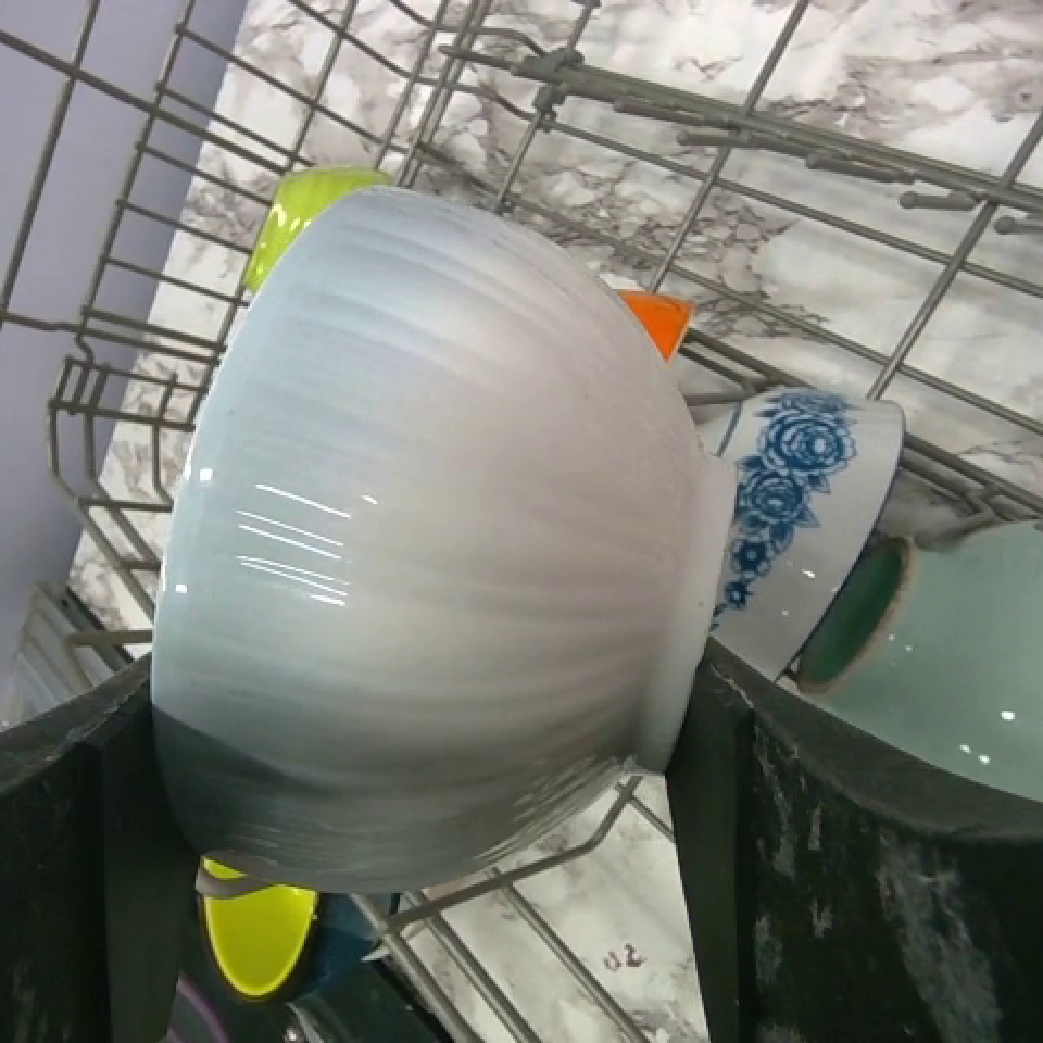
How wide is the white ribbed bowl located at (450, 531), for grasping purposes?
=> 7.2 centimetres
